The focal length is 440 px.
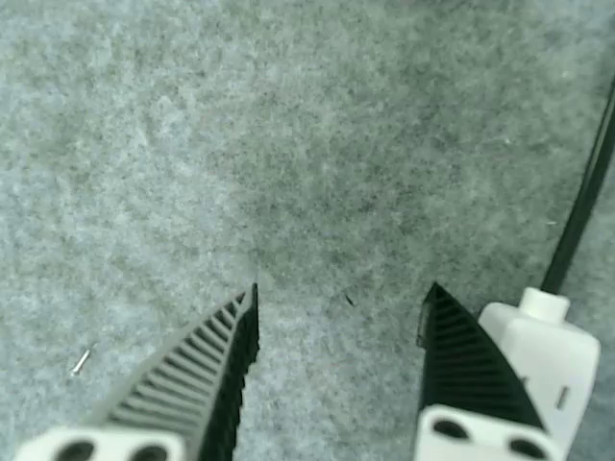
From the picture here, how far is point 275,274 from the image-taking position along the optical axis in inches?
4.58

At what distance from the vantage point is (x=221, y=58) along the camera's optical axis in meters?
0.11

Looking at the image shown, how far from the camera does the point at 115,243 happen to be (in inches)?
4.53

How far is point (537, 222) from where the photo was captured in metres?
0.11

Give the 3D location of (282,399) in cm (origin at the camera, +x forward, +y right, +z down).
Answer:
(12.4, -0.4, 4.9)

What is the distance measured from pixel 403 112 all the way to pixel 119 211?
76 millimetres

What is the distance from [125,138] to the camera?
4.33 inches

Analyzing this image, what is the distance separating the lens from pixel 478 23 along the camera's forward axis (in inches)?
4.08

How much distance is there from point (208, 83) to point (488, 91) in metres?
0.07

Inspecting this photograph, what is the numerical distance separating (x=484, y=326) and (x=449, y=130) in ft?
0.17

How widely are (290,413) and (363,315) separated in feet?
0.12

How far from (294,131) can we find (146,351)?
0.07 m

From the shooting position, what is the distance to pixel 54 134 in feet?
0.36

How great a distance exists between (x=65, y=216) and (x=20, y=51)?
0.04 metres

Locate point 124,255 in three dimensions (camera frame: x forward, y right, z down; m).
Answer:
(0.116, -0.046, 0.008)

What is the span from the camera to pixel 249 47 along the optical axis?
0.346 feet

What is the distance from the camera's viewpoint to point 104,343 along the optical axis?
4.76 inches

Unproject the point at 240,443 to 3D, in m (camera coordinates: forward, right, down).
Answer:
(0.127, -0.017, 0.063)
